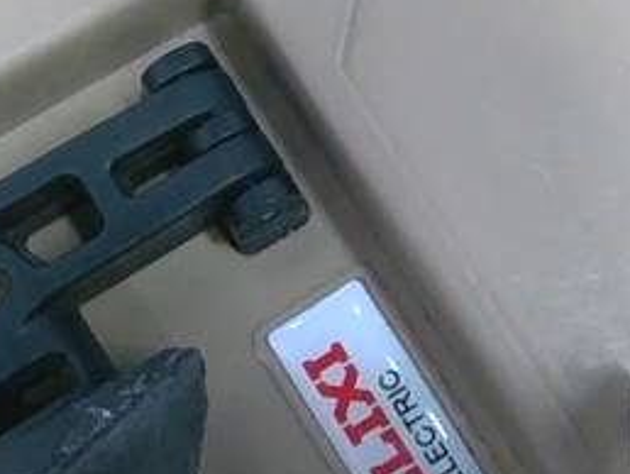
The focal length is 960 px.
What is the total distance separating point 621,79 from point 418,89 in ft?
0.105

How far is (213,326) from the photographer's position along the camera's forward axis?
0.151m

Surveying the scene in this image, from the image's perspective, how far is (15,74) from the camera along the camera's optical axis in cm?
14.4

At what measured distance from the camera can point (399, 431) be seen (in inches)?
5.87

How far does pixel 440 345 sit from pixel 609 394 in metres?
0.027

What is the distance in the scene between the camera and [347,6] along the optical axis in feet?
0.477

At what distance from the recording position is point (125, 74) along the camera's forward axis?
0.512 feet

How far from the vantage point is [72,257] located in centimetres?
13.7

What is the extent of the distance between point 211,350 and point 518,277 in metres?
0.049

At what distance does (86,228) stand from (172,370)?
0.025 metres

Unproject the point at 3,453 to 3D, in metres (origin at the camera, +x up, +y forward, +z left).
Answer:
(-0.023, 0.104, 0.033)

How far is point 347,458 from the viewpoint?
0.486 ft

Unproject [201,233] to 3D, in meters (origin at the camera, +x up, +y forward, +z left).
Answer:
(0.000, 0.153, 0.017)

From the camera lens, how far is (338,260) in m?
0.153

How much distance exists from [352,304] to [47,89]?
0.057m

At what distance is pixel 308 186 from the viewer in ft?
0.504

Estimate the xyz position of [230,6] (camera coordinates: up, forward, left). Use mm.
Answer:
(36, 151, 13)

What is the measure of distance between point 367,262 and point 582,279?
1.34 inches
